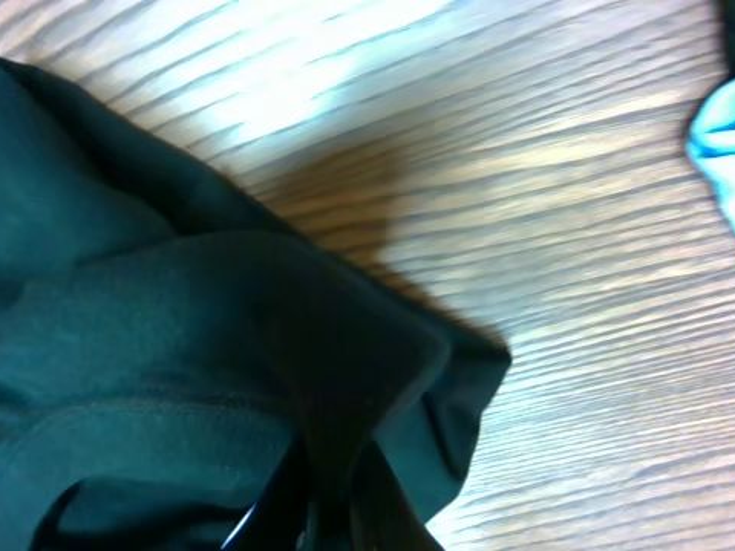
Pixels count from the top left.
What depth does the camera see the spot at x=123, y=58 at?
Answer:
Roughly 17.0 cm from the viewpoint.
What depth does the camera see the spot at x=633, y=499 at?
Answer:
Roughly 24.7 cm from the viewpoint.
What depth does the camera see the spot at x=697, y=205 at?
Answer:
Roughly 19.0 cm from the viewpoint.
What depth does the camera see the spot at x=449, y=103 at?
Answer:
Roughly 17.6 cm from the viewpoint.
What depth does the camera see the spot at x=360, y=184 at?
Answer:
Roughly 18.8 cm from the viewpoint.
